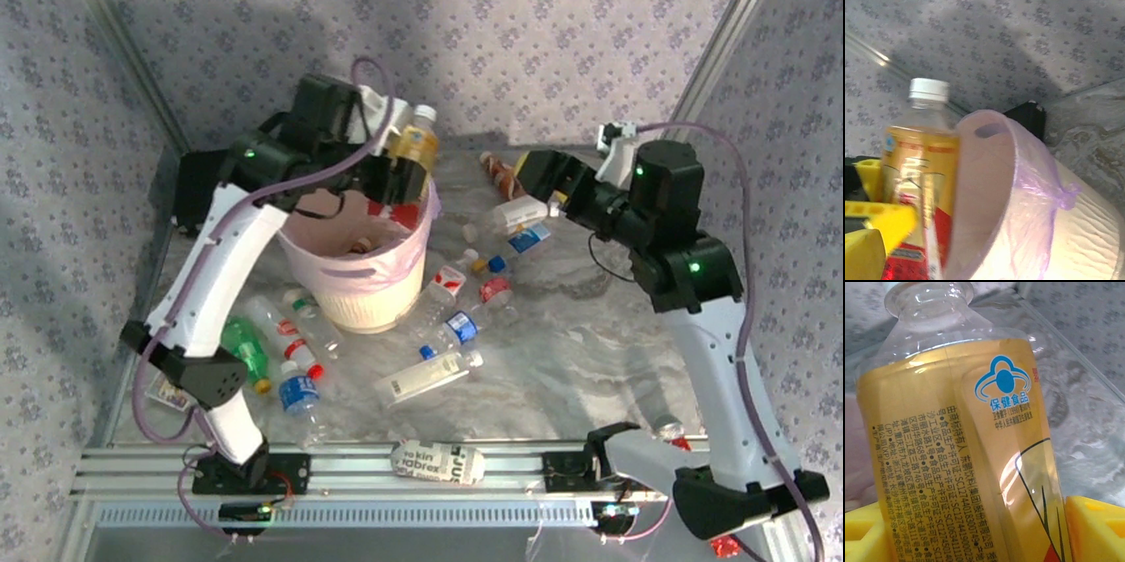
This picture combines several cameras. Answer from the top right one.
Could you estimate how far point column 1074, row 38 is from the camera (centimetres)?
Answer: 60.2 centimetres
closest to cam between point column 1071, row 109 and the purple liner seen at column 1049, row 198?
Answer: the purple liner seen at column 1049, row 198
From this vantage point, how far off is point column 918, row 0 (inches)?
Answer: 25.5 inches
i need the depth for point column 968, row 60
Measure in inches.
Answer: 30.8 inches
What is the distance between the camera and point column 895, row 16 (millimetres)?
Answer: 716 millimetres
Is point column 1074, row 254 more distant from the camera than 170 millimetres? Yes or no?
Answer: yes
